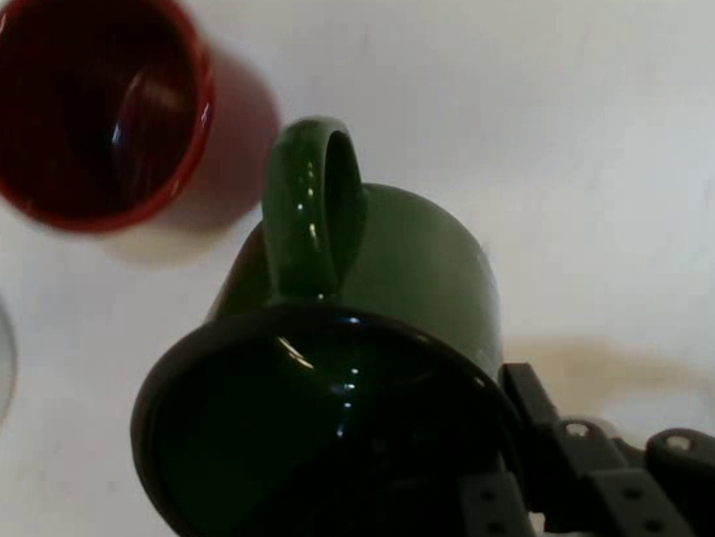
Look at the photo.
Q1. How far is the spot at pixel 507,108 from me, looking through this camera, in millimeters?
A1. 334 millimeters.

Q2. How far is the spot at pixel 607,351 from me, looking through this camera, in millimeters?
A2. 320 millimeters.

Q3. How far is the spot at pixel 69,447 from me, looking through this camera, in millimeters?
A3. 381 millimeters.

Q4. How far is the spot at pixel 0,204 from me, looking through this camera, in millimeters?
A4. 394 millimeters.

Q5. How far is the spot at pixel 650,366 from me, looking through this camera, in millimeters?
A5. 316 millimeters.

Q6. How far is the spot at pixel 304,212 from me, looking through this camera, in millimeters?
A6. 140 millimeters.

